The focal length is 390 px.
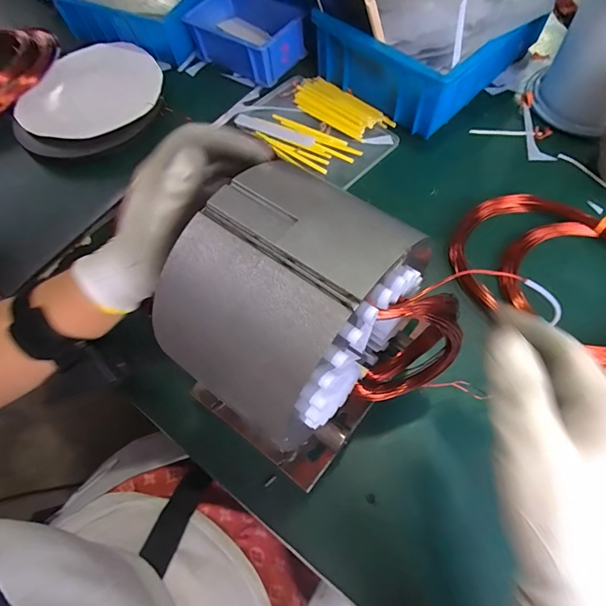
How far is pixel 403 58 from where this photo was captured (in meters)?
0.432

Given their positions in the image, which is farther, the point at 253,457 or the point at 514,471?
the point at 253,457

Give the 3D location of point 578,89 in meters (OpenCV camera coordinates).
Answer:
(0.317, -0.245, 0.448)

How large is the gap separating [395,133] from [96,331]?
0.409m

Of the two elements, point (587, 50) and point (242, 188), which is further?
point (587, 50)

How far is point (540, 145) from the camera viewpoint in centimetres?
47.2

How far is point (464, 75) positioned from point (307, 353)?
15.83 inches

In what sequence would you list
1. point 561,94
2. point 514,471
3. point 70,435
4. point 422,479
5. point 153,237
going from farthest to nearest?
point 70,435 → point 561,94 → point 422,479 → point 153,237 → point 514,471

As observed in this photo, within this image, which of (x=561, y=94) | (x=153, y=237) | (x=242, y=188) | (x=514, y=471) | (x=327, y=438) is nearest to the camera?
(x=514, y=471)

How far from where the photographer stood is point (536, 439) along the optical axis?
0.572 feet

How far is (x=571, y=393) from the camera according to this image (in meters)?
0.188

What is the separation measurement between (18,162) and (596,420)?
0.648 metres

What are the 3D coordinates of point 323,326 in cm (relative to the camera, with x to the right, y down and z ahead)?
(1.0, 1.1, 17.7)

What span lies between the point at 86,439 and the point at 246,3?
1329 mm

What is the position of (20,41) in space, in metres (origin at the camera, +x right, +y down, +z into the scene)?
(-0.408, -0.376, 0.593)

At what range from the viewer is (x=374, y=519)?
0.321 meters

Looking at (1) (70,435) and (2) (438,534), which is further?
(1) (70,435)

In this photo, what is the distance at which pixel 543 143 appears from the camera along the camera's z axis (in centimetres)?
47.3

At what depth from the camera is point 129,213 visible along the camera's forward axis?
0.278m

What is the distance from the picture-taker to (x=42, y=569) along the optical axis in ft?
0.819

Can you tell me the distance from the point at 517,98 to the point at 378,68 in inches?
7.91

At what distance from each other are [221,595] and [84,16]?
2.407 ft

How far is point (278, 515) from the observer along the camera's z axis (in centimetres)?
32.2
